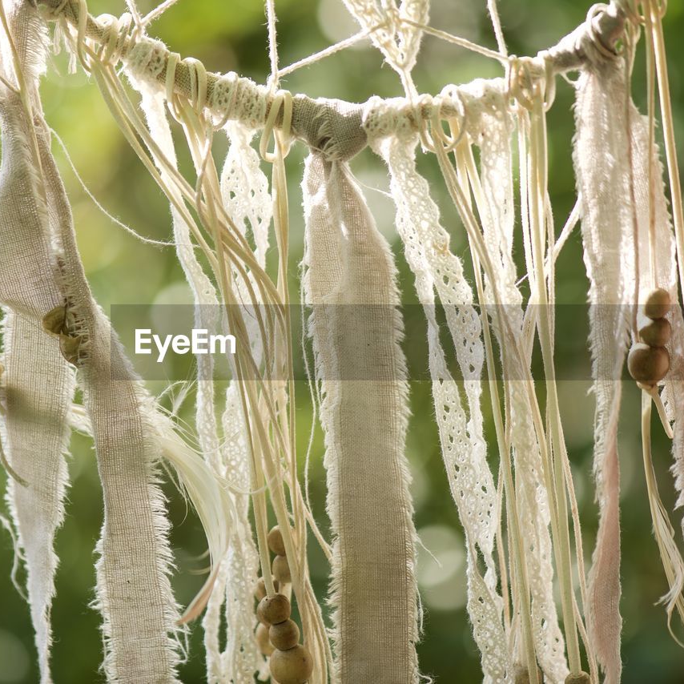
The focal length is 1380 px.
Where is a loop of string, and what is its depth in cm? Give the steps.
Position in the image: (270, 126)
Opposite edges: (271, 163), (283, 90)
Span in pixels = sqrt((283 - 271)**2 + (163 - 90)**2) = 74 px
Real span ~ 2.5 cm
Distance = focal length * real span / span in pixels = 1380 * 2.5 / 74 = 46.6 cm
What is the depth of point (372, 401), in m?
0.47
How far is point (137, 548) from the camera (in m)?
0.44
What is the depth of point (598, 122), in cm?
44.2
